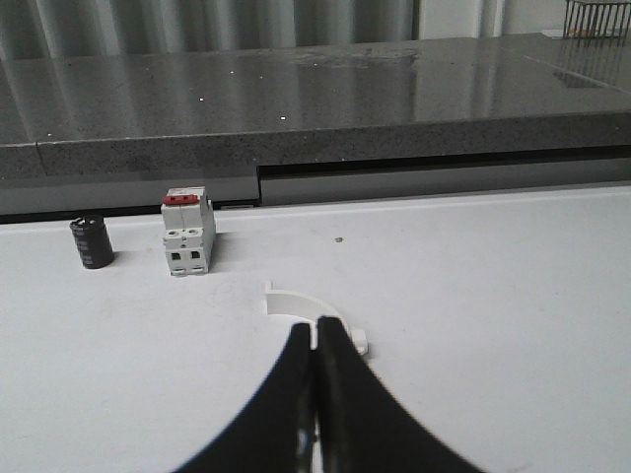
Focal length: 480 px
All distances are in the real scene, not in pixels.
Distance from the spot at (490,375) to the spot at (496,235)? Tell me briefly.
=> Roughly 20.6 cm in a straight line.
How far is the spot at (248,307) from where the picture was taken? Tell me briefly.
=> I'd say 41.7 cm.
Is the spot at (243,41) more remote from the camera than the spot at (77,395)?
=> yep
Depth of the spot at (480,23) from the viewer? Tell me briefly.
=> 107.8 cm from the camera.
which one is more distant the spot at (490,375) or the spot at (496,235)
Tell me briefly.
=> The spot at (496,235) is further away.
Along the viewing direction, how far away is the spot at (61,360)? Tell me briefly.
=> Somewhere near 37.1 cm.
